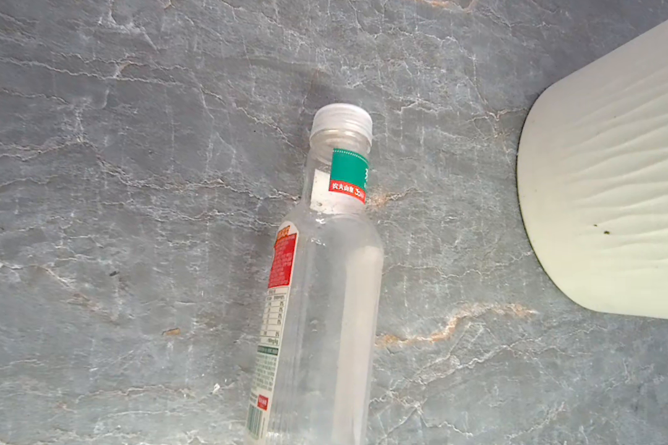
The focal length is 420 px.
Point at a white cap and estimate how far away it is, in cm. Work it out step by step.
Pixel: (342, 115)
Opposite edges: (314, 116), (372, 124)
Size in the image = √((372 - 314)² + (124 - 116)²) = 59 px
Actual size ≈ 3.7 cm
Depth = focal length × actual size / size in the image = 420 × 3.7 / 59 = 26.3 cm
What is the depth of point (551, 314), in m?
0.38
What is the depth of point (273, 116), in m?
0.30
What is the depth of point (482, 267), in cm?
35.6
